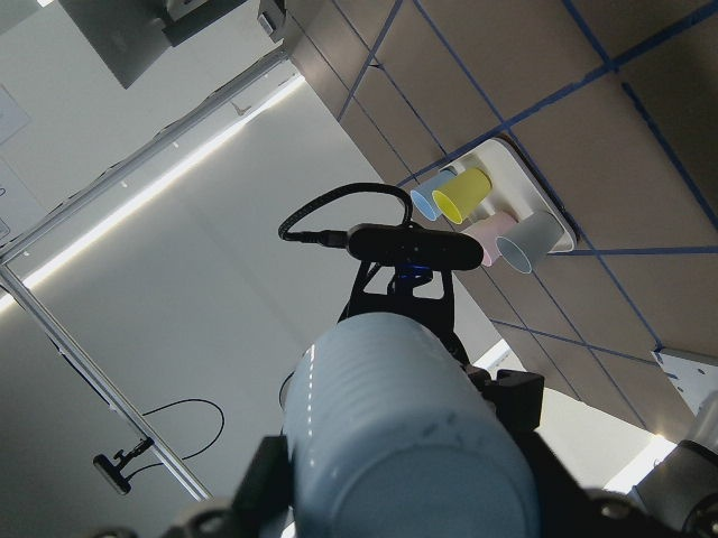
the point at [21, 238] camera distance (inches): 52
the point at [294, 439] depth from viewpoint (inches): 6
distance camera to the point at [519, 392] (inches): 9
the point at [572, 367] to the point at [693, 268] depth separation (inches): 23
